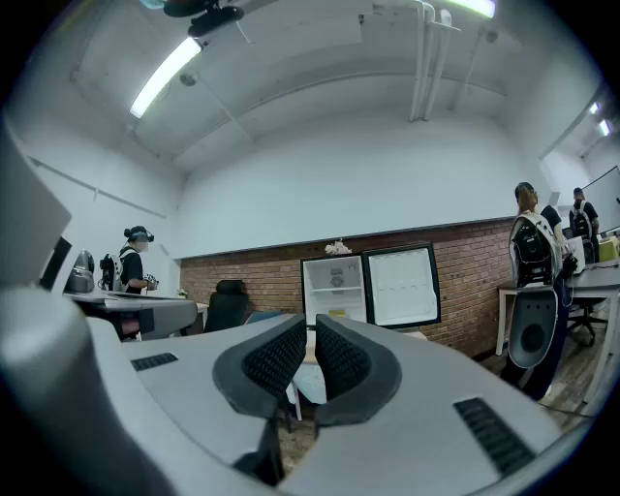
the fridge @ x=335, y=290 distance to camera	1.12 metres.
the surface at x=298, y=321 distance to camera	0.09 metres.
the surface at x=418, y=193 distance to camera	1.16 metres.
